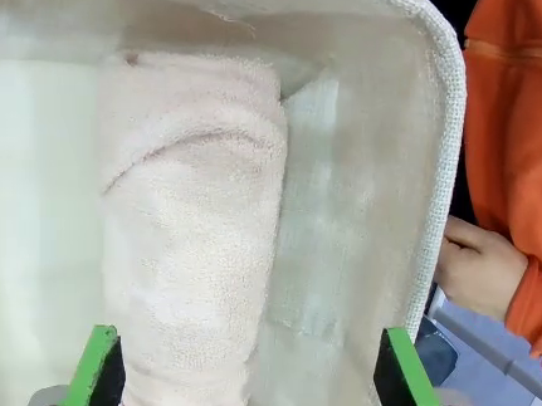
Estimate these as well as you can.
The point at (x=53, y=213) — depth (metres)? The depth is 0.199 m.
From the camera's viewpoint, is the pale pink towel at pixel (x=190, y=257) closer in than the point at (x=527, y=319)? Yes.
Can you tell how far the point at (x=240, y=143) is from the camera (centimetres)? It's about 15.4 cm away.
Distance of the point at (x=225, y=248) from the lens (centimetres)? Maybe 16.2 cm.
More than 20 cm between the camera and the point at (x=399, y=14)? No.
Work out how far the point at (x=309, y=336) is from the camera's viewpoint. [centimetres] I'd say 21.3 cm.
